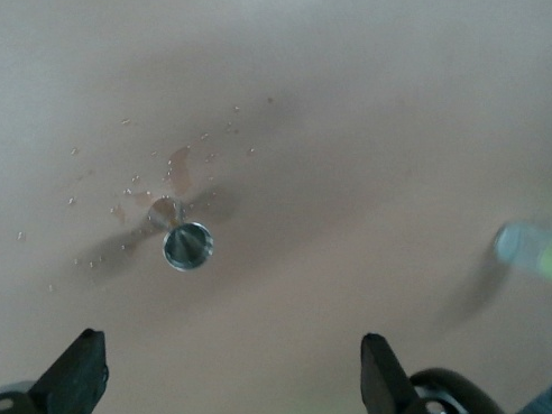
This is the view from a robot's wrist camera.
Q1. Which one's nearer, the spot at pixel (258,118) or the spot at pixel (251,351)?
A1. Closer: the spot at pixel (258,118)

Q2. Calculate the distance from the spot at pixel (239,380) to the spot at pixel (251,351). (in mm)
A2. Estimated: 46 millimeters.

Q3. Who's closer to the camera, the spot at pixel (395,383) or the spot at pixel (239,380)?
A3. That's the spot at pixel (395,383).

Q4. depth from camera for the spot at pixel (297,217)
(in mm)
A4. 594 millimeters from the camera.

